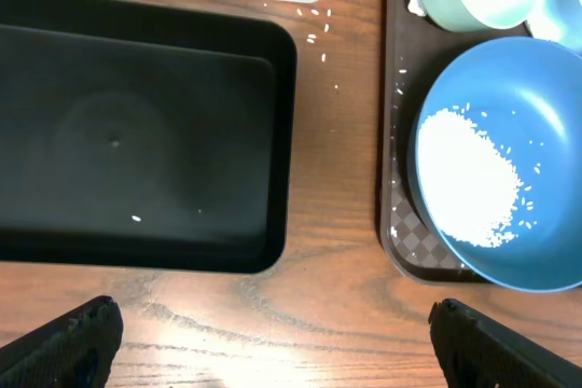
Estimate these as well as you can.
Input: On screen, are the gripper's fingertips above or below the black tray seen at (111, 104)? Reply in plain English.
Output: In the photo, the gripper's fingertips are below the black tray seen at (111, 104).
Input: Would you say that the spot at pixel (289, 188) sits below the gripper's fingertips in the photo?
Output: No.
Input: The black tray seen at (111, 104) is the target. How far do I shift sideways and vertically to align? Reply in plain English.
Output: The planar move that aligns the end effector with the black tray seen at (111, 104) is 12.7 cm left and 1.7 cm up.
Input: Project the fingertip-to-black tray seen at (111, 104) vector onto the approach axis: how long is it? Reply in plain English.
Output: The approach-axis offset between the TCP and the black tray seen at (111, 104) is 20.3 cm.
